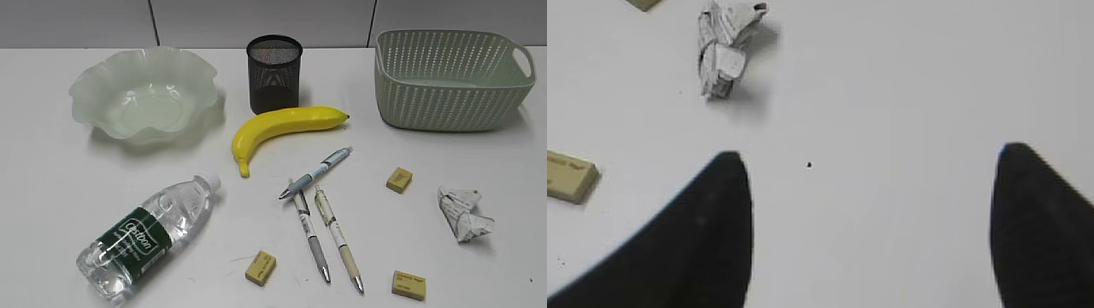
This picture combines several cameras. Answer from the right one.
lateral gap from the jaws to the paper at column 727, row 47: 0.083 m to the left
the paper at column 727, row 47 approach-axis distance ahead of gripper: 0.259 m
